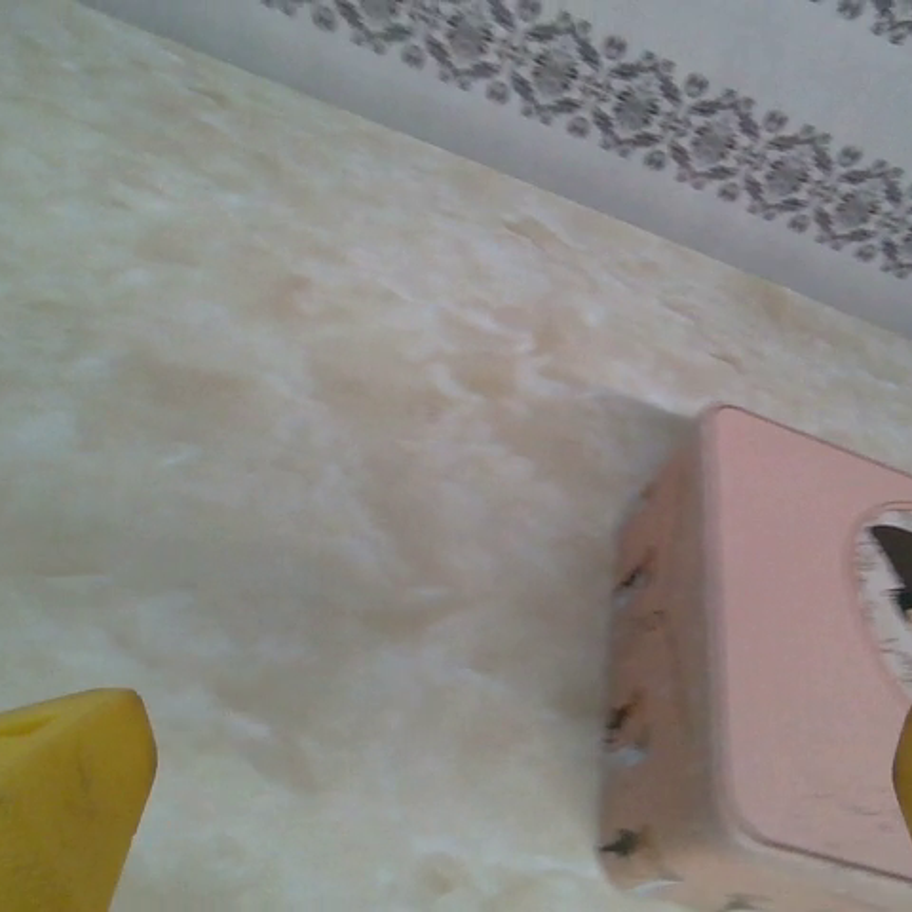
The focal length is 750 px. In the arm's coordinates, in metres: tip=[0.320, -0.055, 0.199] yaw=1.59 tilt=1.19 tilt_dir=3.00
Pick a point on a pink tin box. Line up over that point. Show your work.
Pink tin box: at (808, 589)
Spot straight below the gripper: below the picture
Gap right in the picture ≈ 0.149 m
Gap up in the picture ≈ 0.107 m
Picture right, in the arm's axes = (cos(yaw), sin(yaw)) = (cos(1.59), sin(1.59)) = (-0.019, 1.000)
Picture up, in the arm's axes = (-sin(yaw), cos(yaw)) = (-1.000, -0.019)
Move = gap right · picture right + gap up · picture up = 0.149 · (-0.019, 1.000) + 0.107 · (-1.000, -0.019) = (-0.110, 0.147) m
Target = tip + move = (0.320, -0.055) + (-0.110, 0.147) = (0.210, 0.092) m
Distance to move = √((-0.110)² + 0.147²) = 0.184 m
Already lined up (within 0.02 m)? 0.184 ≥ 0.02, so no
